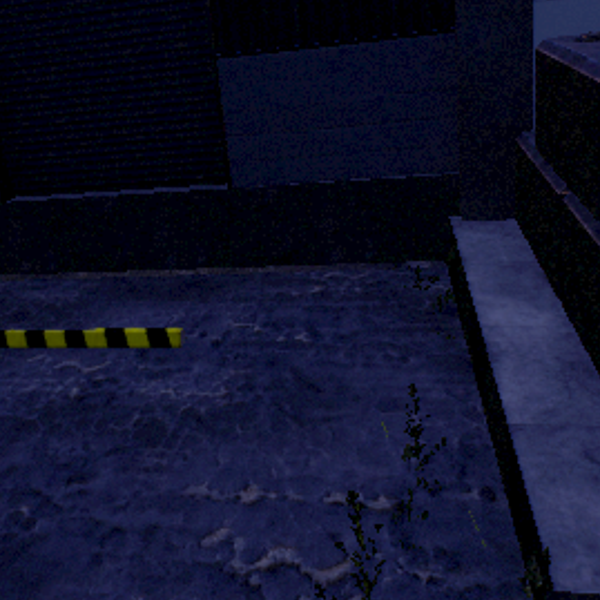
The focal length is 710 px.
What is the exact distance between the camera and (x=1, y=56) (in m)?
7.97

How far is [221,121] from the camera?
308 inches

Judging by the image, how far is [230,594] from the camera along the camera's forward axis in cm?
427

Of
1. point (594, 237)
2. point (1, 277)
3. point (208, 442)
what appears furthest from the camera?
point (1, 277)

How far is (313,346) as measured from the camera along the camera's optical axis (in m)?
7.21

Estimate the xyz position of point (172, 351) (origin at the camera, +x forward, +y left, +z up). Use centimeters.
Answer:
(729, 133, -50)

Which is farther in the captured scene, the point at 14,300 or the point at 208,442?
the point at 14,300

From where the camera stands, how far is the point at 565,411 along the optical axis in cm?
476

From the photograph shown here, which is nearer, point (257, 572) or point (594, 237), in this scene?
point (257, 572)

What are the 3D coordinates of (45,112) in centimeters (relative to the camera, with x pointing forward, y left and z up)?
(823, 315, 231)

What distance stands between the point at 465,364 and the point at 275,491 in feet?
7.81

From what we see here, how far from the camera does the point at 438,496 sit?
5023 mm

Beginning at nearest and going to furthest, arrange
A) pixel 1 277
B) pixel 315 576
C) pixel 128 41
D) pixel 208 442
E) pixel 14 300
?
pixel 315 576
pixel 208 442
pixel 128 41
pixel 14 300
pixel 1 277

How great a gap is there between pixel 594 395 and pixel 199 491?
2.63 metres

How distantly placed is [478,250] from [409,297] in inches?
50.3

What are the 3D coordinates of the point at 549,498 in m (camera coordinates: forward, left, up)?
(4.09, -1.24, -0.98)

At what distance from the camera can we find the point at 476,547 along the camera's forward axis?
15.0ft

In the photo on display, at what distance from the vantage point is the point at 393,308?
799 centimetres

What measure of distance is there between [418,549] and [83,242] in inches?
227

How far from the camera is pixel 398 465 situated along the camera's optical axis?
5.35m

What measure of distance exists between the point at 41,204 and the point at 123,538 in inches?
203

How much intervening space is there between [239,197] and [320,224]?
0.98 meters

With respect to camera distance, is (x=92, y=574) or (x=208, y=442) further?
(x=208, y=442)
